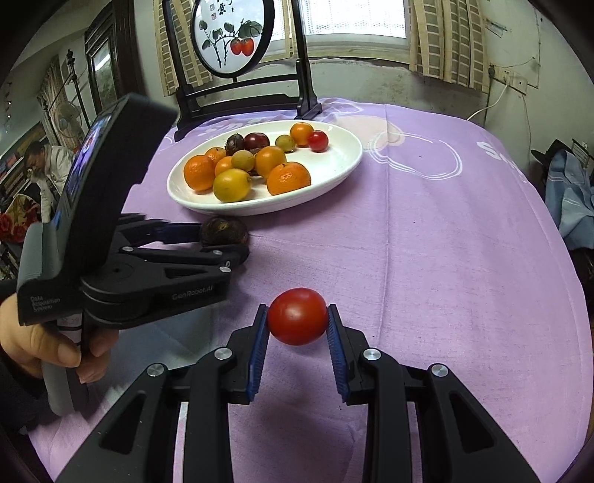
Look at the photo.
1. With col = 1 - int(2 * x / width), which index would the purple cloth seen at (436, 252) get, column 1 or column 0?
column 0
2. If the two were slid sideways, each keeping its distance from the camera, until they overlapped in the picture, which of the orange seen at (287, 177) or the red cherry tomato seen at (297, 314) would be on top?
the red cherry tomato
